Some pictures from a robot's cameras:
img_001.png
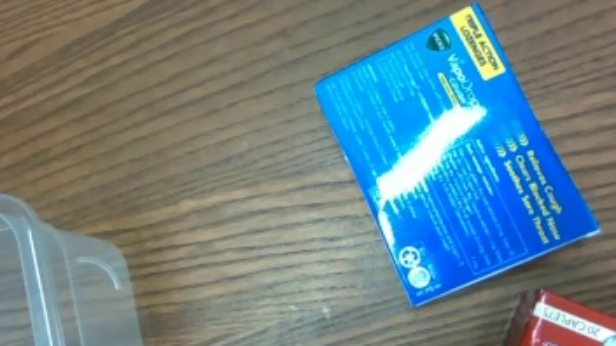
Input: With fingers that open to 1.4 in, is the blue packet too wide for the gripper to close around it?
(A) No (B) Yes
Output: B
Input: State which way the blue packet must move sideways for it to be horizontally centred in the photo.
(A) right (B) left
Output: B
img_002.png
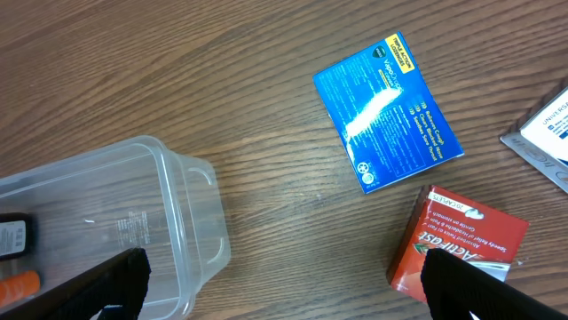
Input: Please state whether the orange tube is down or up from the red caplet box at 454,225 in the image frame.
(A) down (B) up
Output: A
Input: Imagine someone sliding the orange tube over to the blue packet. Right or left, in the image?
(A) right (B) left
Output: A
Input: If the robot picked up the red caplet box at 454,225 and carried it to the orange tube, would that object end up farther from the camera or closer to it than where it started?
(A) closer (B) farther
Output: B
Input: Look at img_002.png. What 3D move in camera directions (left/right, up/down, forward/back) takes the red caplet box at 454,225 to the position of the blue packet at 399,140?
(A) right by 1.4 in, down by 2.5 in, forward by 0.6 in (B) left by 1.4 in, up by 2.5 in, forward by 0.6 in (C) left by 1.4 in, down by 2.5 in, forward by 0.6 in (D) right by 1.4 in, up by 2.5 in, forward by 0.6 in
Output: B
